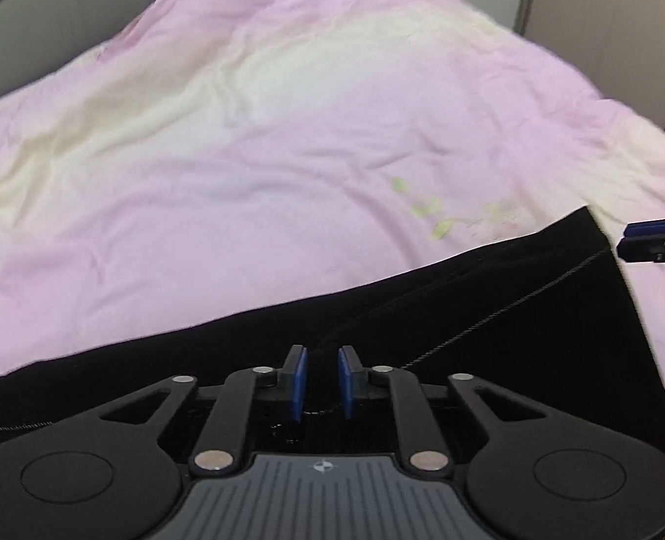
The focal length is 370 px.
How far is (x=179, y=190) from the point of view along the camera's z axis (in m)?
0.32

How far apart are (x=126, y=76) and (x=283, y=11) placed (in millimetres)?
319

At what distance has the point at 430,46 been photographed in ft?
1.62

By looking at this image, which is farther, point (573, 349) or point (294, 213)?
point (294, 213)

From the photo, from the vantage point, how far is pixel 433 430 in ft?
0.23

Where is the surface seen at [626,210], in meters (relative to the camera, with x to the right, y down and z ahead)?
(0.348, -0.069, 0.330)

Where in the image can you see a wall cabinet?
[616, 12]

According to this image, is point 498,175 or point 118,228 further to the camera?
point 498,175

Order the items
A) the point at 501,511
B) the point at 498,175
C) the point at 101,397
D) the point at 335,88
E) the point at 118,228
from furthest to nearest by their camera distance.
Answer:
1. the point at 335,88
2. the point at 498,175
3. the point at 118,228
4. the point at 101,397
5. the point at 501,511

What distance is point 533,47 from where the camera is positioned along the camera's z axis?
0.52m

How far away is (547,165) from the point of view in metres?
0.37

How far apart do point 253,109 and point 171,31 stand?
0.22 metres

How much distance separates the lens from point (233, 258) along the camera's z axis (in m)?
0.28

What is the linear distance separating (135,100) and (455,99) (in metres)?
0.41

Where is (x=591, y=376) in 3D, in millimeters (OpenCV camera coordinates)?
(172, 70, 194)

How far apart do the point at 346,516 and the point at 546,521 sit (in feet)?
0.11

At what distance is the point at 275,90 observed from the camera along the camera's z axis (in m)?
0.42

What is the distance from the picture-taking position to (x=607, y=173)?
0.37 metres
